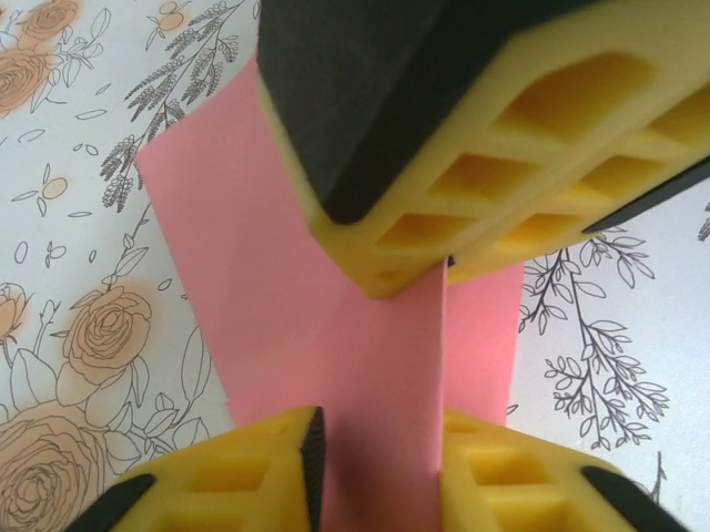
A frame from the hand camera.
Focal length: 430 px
What's the camera's distance to the surface at (565, 303)?
~107 mm.
What's the camera depth reading for the surface at (117, 84)?
~173 mm.
What depth would a depth sensor at the camera report for the surface at (665, 307)?
~103 mm.
Can you measure the surface at (665, 204) to the surface at (693, 246)?
~13 mm.
